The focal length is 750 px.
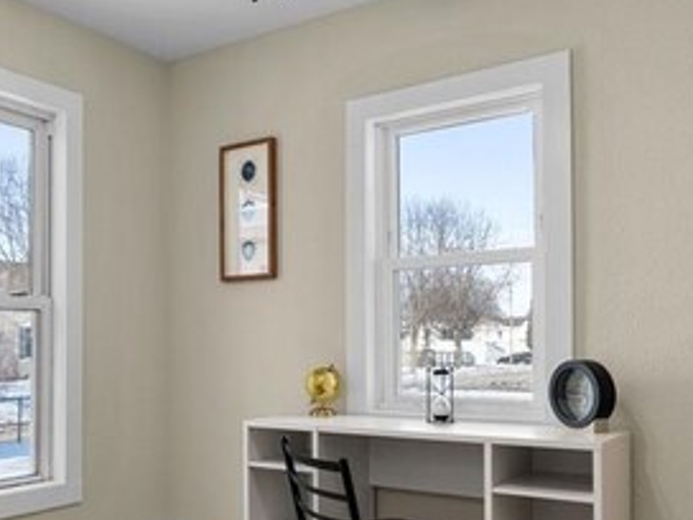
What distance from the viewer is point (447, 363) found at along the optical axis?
3173mm

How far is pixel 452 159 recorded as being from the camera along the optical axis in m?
3.29

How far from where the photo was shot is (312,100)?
355cm

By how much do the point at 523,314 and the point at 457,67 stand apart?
3.32 feet

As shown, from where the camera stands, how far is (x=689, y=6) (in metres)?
2.78

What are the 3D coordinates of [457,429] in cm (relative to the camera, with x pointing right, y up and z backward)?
(38, -60, -262)

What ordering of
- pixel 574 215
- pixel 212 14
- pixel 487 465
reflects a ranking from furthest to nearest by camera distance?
pixel 212 14, pixel 574 215, pixel 487 465

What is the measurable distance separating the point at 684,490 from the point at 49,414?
2.57m

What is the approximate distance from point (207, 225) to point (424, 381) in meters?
1.38

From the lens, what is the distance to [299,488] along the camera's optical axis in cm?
257

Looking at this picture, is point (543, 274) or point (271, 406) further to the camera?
point (271, 406)

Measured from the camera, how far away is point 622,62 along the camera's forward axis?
2.87 m

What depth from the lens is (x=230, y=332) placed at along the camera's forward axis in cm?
368

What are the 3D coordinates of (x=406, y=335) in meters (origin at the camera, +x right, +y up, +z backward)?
(0.25, -0.34, -3.30)

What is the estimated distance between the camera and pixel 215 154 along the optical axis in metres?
3.84

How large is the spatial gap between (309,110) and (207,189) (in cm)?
68

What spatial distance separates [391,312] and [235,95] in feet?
4.43

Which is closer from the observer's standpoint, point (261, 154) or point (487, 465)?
point (487, 465)

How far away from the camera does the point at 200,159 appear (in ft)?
12.8

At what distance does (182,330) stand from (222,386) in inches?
15.6

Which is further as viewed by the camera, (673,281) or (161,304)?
(161,304)

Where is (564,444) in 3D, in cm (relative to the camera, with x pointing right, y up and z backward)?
(65, -57, -233)

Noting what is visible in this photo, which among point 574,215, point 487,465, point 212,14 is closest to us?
point 487,465
